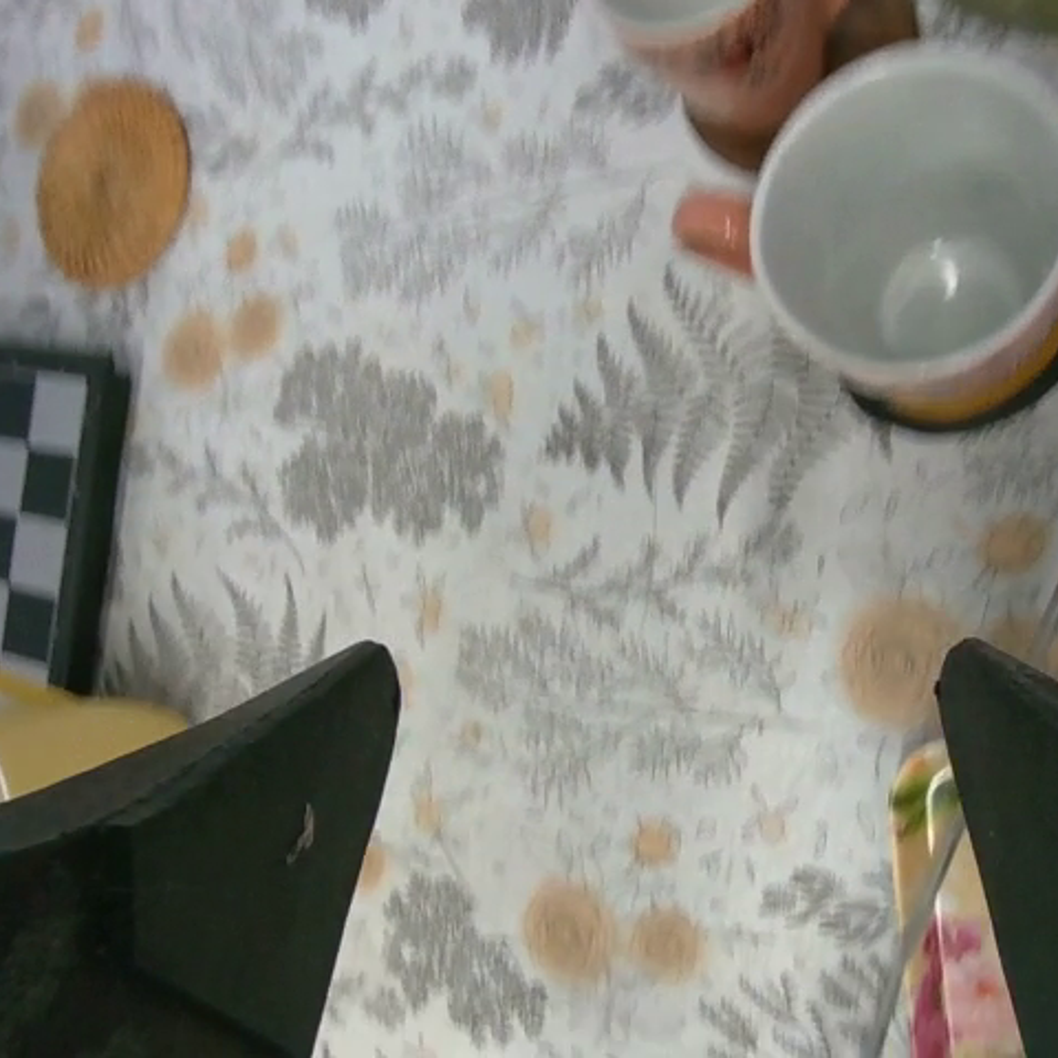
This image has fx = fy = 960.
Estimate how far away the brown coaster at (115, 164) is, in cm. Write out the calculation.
True size ≈ 10.9 cm
Opposite edges: (105, 288), (120, 79)
Size in pixels = √((120 − 105)² + (288 − 79)²) = 210 px
Depth = focal length × true size ÷ size in pixels = 960 × 10.9 ÷ 210 = 49.8 cm
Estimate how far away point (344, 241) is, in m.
0.432
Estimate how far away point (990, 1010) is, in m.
0.317
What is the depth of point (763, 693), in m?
0.353
